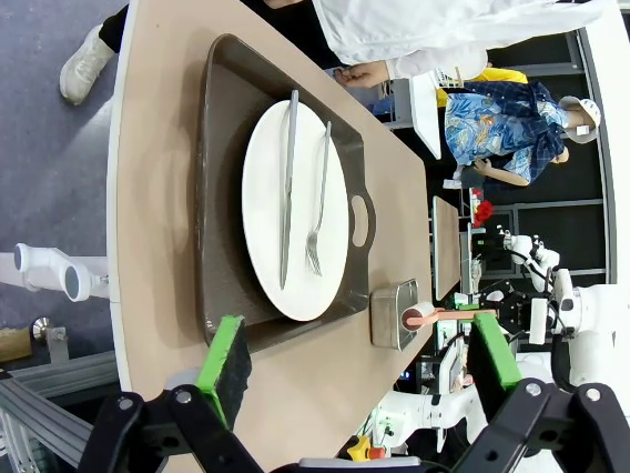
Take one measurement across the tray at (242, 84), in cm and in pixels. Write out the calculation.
True size ≈ 28.6 cm
Edge pixels: (286, 74), (286, 340)
Size in pixels = 340 - 74 = 266 px
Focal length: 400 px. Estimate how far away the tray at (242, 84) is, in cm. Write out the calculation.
Depth = focal length × true size / size in pixels = 400 × 28.6 / 266 = 43.0 cm
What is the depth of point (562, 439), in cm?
9.3
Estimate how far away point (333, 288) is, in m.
0.528
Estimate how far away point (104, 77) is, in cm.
106.0
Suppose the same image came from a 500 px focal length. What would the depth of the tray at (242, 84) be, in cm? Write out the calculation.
Depth = focal length × true size / size in pixels = 500 × 28.6 / 266 = 53.8 cm
